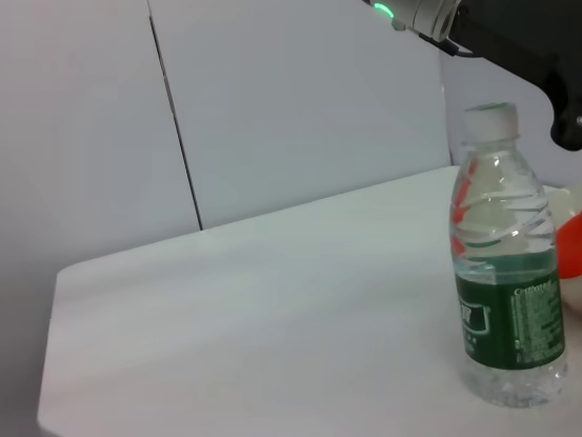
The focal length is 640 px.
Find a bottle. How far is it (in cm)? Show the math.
Location: (508, 299)
Opposite edges: (492, 105), (517, 407)
Apparent size = sqrt((517 - 492)**2 + (407 - 105)**2) = 303 px
Real size ~ 18.1 cm
Distance = focal length * real size / apparent size = 640 * 18.1 / 303 = 38.2 cm
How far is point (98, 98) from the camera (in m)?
0.827
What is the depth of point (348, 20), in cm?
91.3
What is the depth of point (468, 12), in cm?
33.3
